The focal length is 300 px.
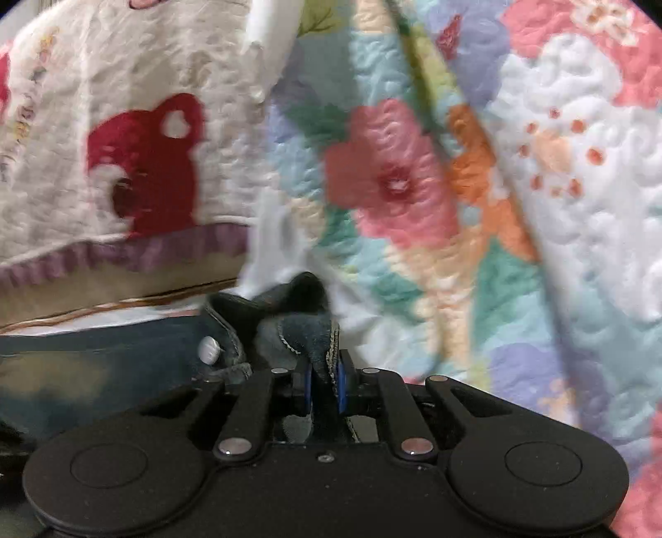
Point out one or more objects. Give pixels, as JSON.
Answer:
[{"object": "colourful flowered quilt", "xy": [476, 186]}]

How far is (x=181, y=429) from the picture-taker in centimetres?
5.8

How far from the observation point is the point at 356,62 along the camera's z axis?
0.210 m

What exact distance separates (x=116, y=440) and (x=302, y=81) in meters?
0.277

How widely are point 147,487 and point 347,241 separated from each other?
239 mm

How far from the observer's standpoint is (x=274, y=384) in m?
0.088

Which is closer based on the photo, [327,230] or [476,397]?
[476,397]

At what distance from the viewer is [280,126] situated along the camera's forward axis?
0.814 feet

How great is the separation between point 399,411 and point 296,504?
37 millimetres

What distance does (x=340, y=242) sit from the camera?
0.863 feet

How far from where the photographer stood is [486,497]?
38 millimetres

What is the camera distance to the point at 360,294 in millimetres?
235

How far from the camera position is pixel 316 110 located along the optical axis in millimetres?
240

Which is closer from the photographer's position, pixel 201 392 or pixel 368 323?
pixel 201 392

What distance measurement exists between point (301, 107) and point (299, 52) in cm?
5.3

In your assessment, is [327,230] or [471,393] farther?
[327,230]

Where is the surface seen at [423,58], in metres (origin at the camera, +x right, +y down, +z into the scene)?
(0.090, -0.205, 0.213)

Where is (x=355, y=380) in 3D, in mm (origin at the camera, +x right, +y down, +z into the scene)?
(10, 31, 97)
